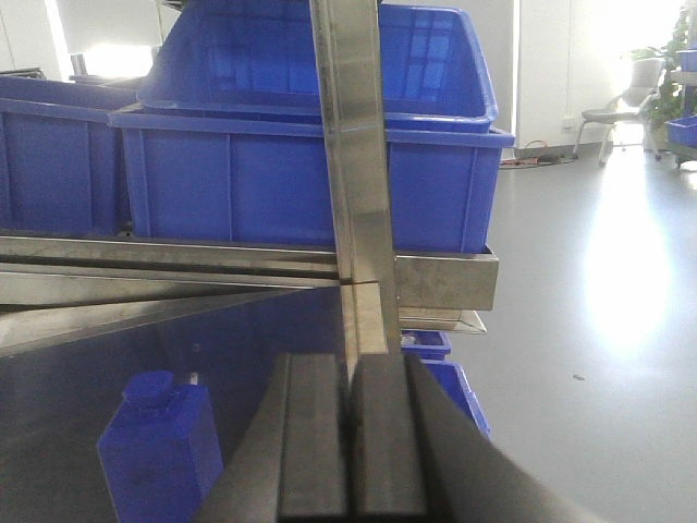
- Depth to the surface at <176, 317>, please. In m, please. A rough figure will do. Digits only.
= 0.6
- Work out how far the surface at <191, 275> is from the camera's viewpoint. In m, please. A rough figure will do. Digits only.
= 0.6
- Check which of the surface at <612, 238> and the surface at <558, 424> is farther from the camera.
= surface at <612, 238>
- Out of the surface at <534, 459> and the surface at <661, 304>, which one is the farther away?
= surface at <661, 304>
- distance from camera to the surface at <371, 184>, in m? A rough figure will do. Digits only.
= 0.6
